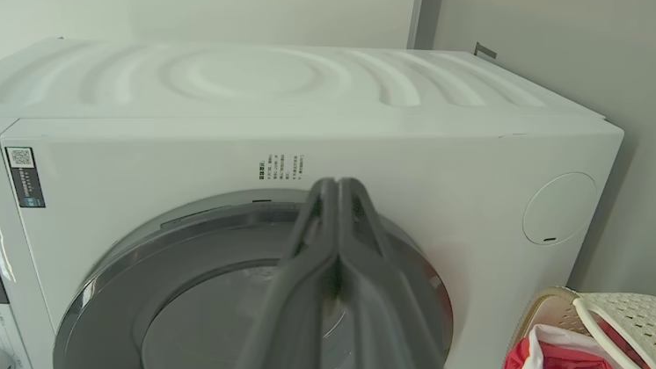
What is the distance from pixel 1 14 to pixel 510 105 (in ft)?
2.796

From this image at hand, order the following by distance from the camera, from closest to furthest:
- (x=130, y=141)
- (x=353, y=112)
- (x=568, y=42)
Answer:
(x=130, y=141), (x=353, y=112), (x=568, y=42)

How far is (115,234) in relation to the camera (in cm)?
35.0

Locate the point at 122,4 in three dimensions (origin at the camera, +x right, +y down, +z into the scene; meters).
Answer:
(-0.381, -0.332, 0.768)

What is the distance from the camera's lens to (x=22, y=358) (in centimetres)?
41.0

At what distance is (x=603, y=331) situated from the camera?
385 millimetres

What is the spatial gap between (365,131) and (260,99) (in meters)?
0.106

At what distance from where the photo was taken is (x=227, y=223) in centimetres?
33.7

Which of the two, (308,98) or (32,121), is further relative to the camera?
(308,98)

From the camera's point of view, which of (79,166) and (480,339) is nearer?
(79,166)

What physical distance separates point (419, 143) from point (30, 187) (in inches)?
12.05

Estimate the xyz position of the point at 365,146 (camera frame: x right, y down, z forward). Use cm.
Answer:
(3.0, -3.1, 35.6)

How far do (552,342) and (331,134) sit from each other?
32.0 cm

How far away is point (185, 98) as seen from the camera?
0.383 metres

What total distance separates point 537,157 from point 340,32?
1.947 feet

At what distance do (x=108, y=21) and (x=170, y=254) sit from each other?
2.088 ft

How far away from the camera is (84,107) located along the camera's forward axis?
354mm

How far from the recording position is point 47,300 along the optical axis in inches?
14.78

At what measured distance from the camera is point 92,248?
1.159 feet

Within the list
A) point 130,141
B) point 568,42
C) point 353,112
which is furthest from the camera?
point 568,42

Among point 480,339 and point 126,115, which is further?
point 480,339

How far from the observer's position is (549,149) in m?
0.401

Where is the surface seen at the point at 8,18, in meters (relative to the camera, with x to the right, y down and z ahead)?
(-0.576, -0.297, 0.735)
